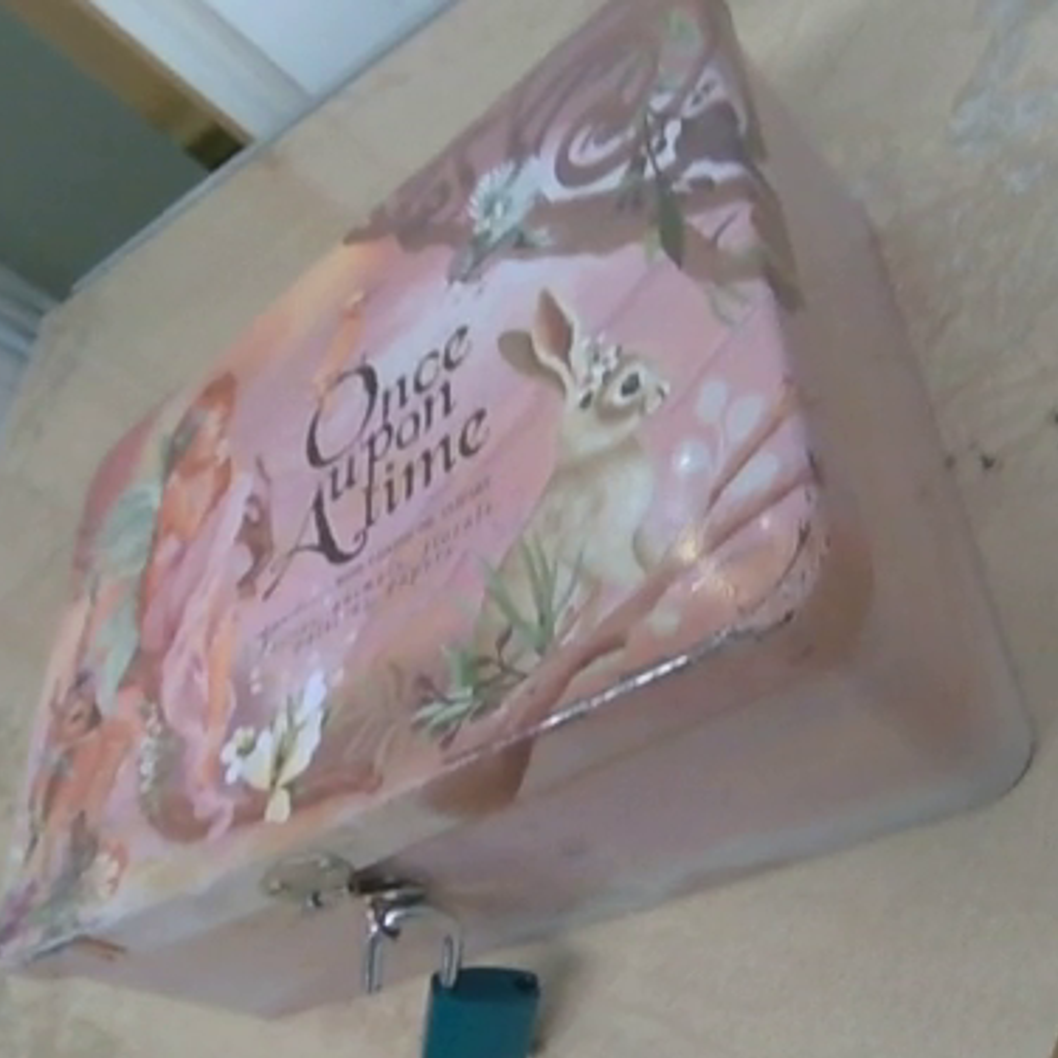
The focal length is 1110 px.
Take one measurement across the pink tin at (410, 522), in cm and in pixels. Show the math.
Real size ≈ 19.0 cm
Opposite edges: (326, 255), (541, 936)
Size in pixels = √((541 - 326)² + (936 - 255)²) = 714 px
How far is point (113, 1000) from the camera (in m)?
0.403
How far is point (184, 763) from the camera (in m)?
0.257
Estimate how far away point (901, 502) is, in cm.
19.4
